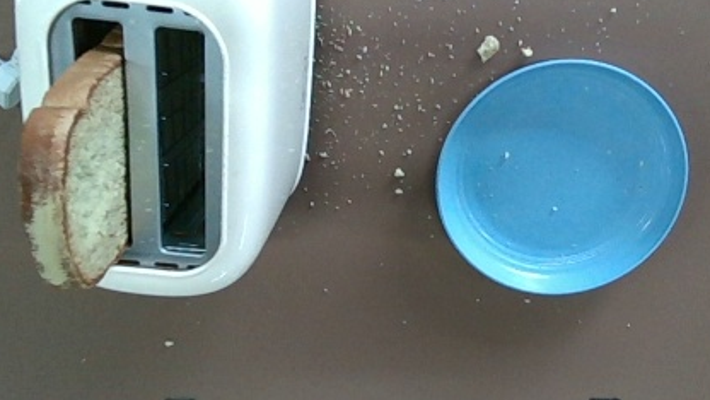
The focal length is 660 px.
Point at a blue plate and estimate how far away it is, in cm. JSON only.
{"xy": [564, 175], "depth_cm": 53.7}
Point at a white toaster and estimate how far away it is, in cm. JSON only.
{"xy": [253, 21], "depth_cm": 33.6}
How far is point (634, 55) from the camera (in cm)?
50.9
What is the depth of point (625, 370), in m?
0.613
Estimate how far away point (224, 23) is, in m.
0.330
